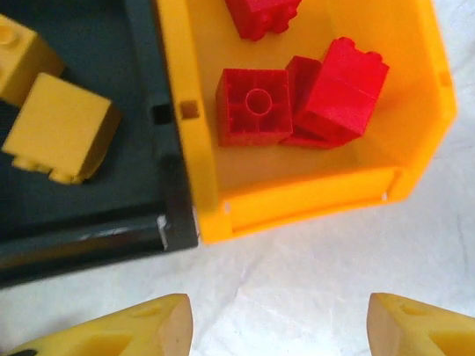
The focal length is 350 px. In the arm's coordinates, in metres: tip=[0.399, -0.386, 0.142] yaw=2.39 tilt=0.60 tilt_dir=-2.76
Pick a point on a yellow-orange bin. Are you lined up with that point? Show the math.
Yellow-orange bin: at (290, 200)
Where the gripper would land if lowered straight down: (222, 258)
Error right in the image ≈ 0.028 m
Error up in the image ≈ 0.033 m
Image right, in the arm's axes = (cos(yaw), sin(yaw)) = (cos(2.39), sin(2.39)) = (-0.731, 0.683)
Image up, in the arm's axes = (-sin(yaw), cos(yaw)) = (-0.683, -0.731)
Move = error right · image right + error up · image up = 0.028 · (-0.731, 0.683) + 0.033 · (-0.683, -0.731) = (-0.043, -0.005) m
Goal = tip + move = (0.399, -0.386) + (-0.043, -0.005) = (0.356, -0.391) m
Distance to move = √((-0.043)² + (-0.005)²) = 0.043 m
Lined up (within 0.02 m)? 0.043 ≥ 0.02, so no
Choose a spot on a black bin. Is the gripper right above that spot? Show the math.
Black bin: at (97, 225)
Where the gripper would land if lowered straight down: (222, 258)
Error right in the image ≈ -0.059 m
Error up in the image ≈ 0.023 m
Image right, in the arm's axes = (cos(yaw), sin(yaw)) = (cos(2.39), sin(2.39)) = (-0.731, 0.683)
Image up, in the arm's axes = (-sin(yaw), cos(yaw)) = (-0.683, -0.731)
Move = error right · image right + error up · image up = -0.059 · (-0.731, 0.683) + 0.023 · (-0.683, -0.731) = (0.027, -0.057) m
Goal = tip + move = (0.399, -0.386) + (0.027, -0.057) = (0.426, -0.443) m
Distance to move = √(0.027² + (-0.057)²) = 0.063 m
Lined up (within 0.02 m)? 0.063 ≥ 0.02, so no
